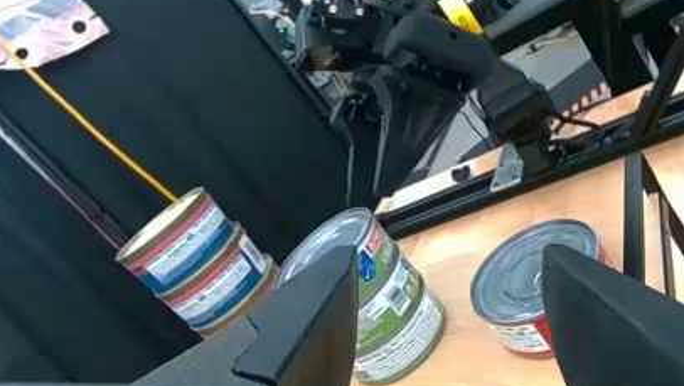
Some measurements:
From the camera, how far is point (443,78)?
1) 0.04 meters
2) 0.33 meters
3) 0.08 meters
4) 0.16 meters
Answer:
2
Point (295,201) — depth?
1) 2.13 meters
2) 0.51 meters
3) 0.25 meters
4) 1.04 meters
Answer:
1
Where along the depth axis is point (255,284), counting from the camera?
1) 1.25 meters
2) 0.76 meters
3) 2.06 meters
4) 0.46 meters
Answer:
4
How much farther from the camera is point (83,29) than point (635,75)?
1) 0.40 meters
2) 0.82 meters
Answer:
2
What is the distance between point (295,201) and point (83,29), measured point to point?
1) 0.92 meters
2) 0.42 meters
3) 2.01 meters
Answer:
1
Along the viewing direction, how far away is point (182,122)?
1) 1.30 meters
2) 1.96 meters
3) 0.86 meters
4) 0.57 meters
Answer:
2
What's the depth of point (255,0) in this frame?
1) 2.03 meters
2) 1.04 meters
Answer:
1
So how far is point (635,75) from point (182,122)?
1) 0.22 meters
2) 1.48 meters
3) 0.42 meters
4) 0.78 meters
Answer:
2
